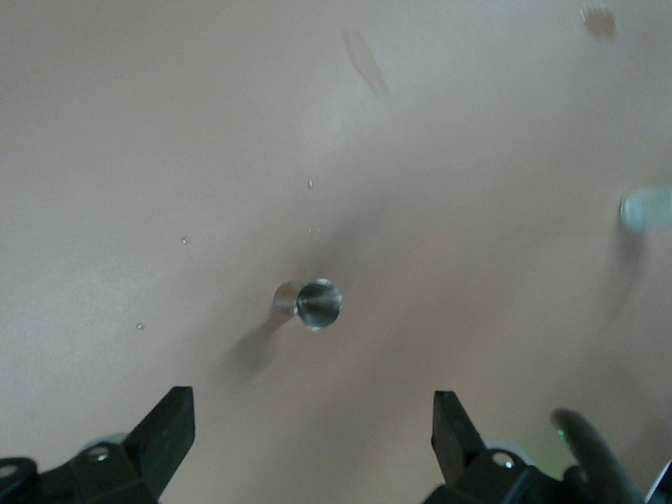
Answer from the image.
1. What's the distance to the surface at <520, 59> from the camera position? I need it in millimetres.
Roughly 665 millimetres from the viewpoint.
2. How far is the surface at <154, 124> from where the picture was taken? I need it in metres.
Depth: 0.457 metres.
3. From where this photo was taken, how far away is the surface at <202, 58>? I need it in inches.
Approximately 18.9 inches.
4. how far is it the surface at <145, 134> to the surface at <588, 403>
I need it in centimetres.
About 77.2 centimetres, straight-line.
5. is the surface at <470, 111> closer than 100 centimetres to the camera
yes
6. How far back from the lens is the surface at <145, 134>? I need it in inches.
17.8 inches or so.
